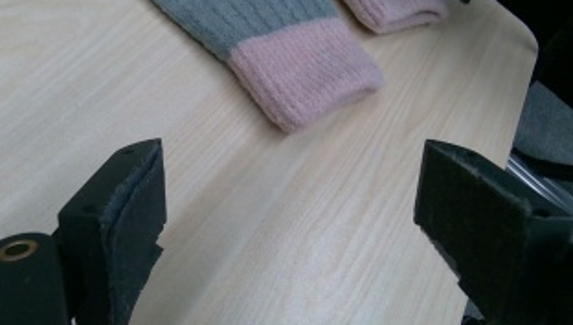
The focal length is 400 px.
For this photo, is the point at (x=182, y=160) or the point at (x=426, y=179) closer to the camera? Answer in a sentence.
Answer: It looks like the point at (x=426, y=179) is nearer.
please estimate depth for the point at (x=144, y=89)
No need to be exact. Tell me briefly.
Answer: 7 in.
Work out how far the point at (x=54, y=114) is from the camera's viewpoint. No need to be exact. Answer in a sentence.
Answer: I'd estimate 6 in.
Work out whether the point at (x=83, y=223) or the point at (x=171, y=10) is the more distant one. Answer in a sentence.
Answer: The point at (x=171, y=10), it's more distant.
what is distance between the point at (x=83, y=223) and the point at (x=171, y=10)
No need to be exact. Tell me briefly.
Answer: Just about 6 in.
So how far away from us is the point at (x=79, y=89) in this picture? No need to be exact. Tell me briefly.
Answer: Looks like 7 in.
